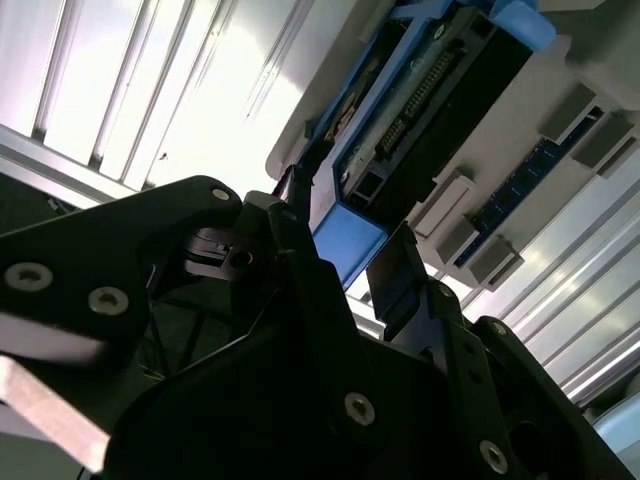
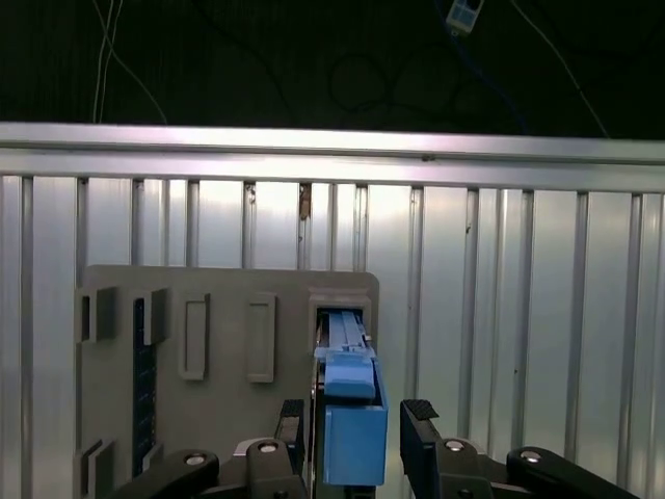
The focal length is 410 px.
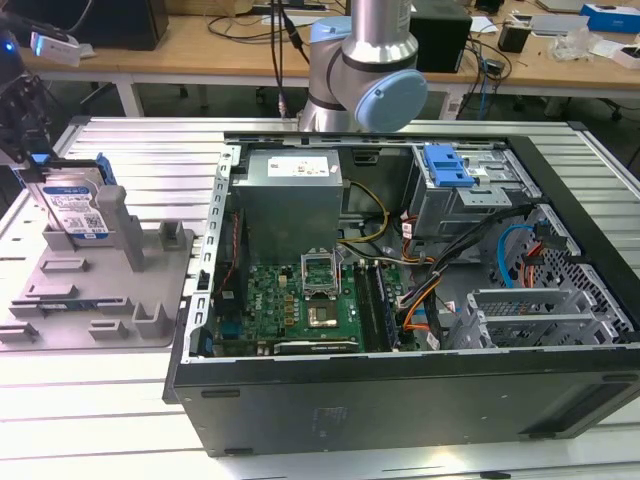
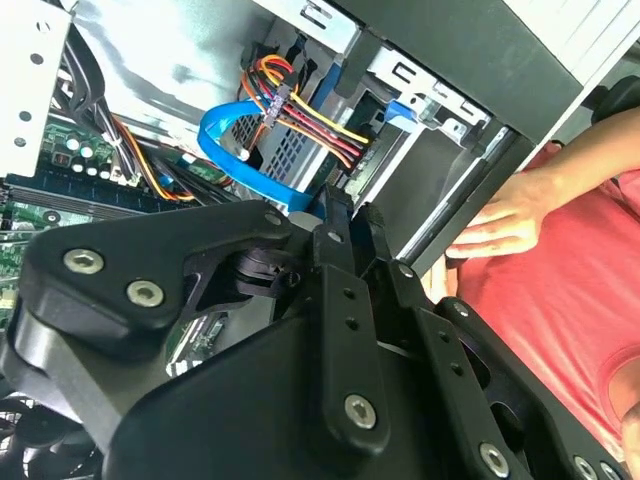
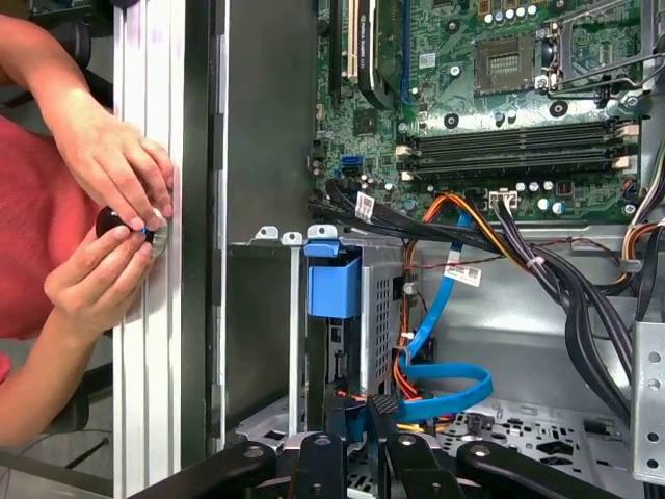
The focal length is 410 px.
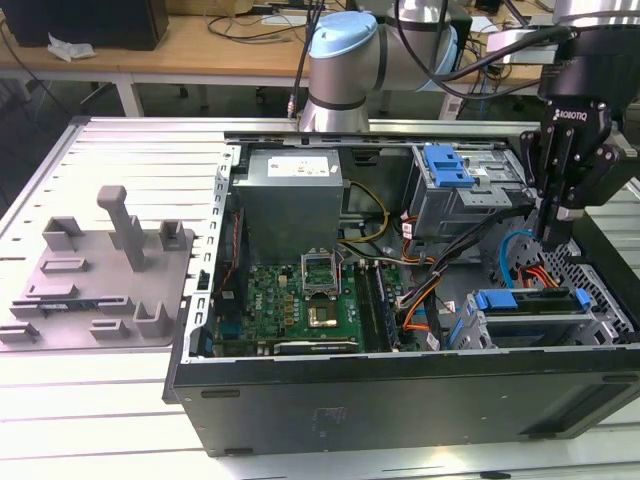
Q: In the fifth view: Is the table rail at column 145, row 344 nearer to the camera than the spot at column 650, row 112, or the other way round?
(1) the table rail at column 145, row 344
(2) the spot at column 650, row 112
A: 2
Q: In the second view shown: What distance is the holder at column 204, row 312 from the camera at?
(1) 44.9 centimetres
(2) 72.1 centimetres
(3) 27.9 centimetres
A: 3
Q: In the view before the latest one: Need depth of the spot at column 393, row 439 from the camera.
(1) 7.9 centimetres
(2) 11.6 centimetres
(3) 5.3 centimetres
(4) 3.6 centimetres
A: 2
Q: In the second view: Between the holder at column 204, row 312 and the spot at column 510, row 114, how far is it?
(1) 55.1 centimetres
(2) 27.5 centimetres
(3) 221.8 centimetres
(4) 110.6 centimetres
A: 4
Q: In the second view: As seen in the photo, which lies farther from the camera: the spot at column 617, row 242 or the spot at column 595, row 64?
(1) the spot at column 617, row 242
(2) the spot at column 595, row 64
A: 2
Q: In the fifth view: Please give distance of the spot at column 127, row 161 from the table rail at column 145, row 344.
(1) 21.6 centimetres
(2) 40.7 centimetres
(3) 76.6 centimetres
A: 1
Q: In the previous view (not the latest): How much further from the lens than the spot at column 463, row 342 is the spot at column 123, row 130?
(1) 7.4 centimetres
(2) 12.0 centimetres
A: 2
